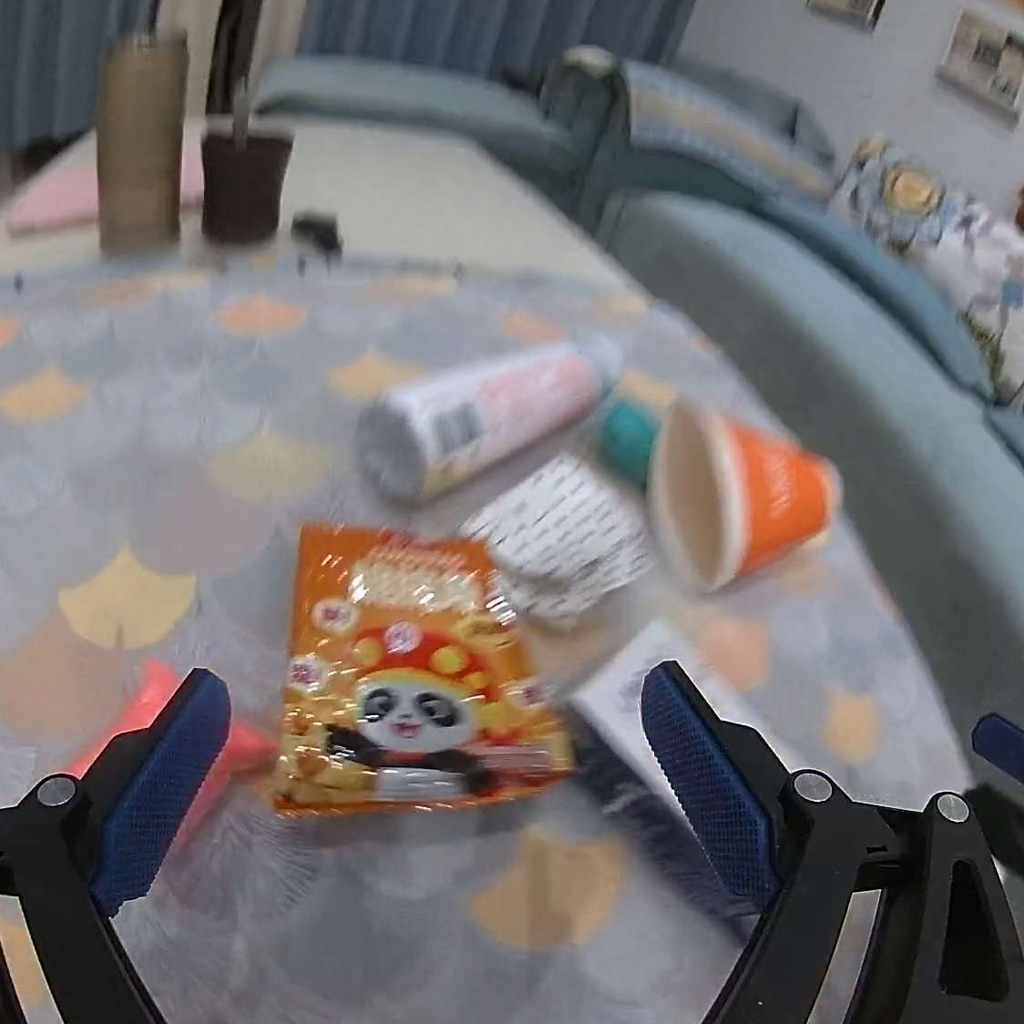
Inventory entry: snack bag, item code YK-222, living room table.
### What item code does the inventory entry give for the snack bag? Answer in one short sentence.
The item code is YK-222.

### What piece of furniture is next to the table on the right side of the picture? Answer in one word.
Sofa

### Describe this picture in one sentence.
A gripper with blue pads reaches over a table with a scale-patterned cover, where an orange panda snack bag lies among a tipped paper cup, a white and pink tube-shaped container and other small items, with a blue-green sofa behind.

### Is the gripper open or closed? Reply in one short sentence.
The gripper is open.

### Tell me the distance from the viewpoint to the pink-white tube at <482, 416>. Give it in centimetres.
~23.9 centimeters

